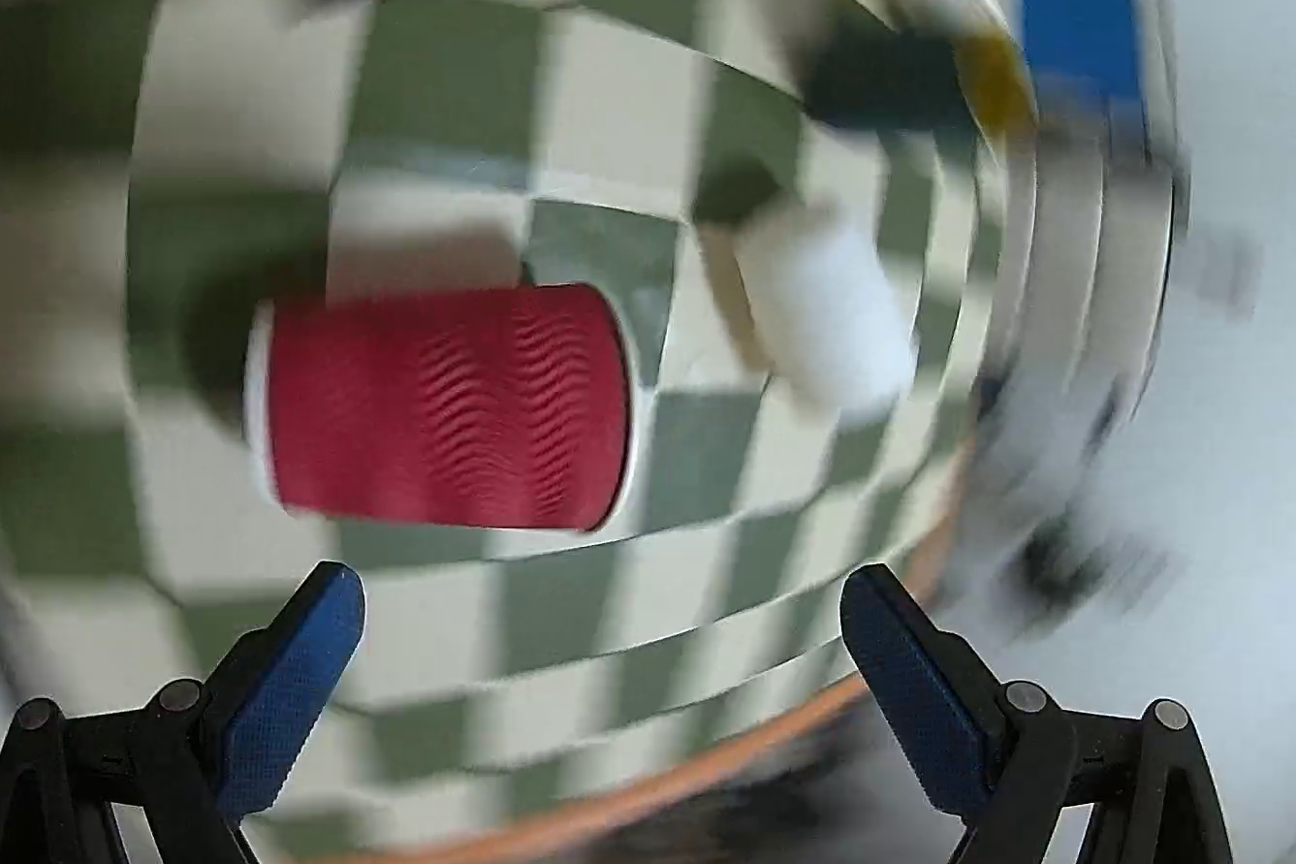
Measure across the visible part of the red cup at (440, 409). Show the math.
Real size ≈ 6.8 cm
Opposite edges: (437, 291), (443, 526)
Size in the image = √((443 - 437)² + (526 - 291)²) = 235 px
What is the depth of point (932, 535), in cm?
53.4
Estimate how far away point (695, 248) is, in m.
0.260
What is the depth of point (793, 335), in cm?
23.3
